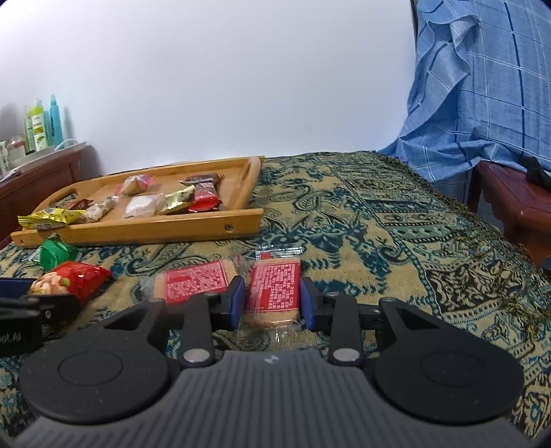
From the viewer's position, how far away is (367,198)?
0.318 m

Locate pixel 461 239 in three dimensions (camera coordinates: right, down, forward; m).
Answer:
(0.197, 0.021, 0.213)

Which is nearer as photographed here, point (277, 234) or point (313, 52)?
point (277, 234)

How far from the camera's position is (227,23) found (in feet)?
1.748

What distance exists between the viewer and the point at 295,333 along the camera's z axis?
0.414ft

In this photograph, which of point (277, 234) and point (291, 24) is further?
point (291, 24)

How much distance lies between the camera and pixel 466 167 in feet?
1.546

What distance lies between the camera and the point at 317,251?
0.704 ft

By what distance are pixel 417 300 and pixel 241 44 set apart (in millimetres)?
684

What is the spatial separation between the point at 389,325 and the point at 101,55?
92.7cm

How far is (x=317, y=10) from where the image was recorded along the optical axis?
1.678 feet

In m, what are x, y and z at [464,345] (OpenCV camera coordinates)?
(0.052, 0.034, 0.049)

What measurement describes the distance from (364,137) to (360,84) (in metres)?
0.150

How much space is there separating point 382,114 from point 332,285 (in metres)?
0.630

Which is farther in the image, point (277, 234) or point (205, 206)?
point (205, 206)

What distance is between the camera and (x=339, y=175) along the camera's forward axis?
411 millimetres

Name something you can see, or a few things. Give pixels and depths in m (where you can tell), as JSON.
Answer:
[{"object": "red-labelled biscuit packet", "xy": [273, 289], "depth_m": 0.146}, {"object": "blue checked fabric", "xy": [482, 86]}, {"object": "cloth", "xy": [379, 240], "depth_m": 0.224}, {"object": "red-brown stool", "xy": [516, 202]}]

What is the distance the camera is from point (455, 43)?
375 millimetres
